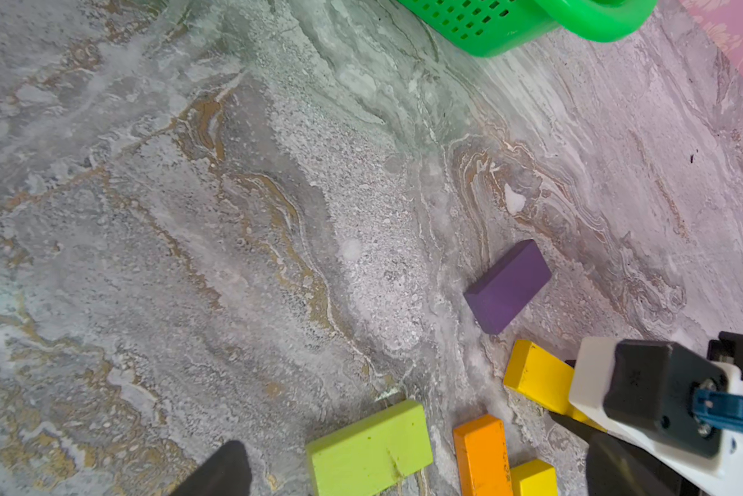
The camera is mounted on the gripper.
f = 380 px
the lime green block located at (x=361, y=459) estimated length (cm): 6.0
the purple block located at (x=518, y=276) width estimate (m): 0.033
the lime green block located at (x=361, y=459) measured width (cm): 3.3
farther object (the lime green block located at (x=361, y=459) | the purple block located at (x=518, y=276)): purple block
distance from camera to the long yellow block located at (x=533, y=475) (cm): 23.2
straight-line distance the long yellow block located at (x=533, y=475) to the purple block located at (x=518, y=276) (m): 0.114
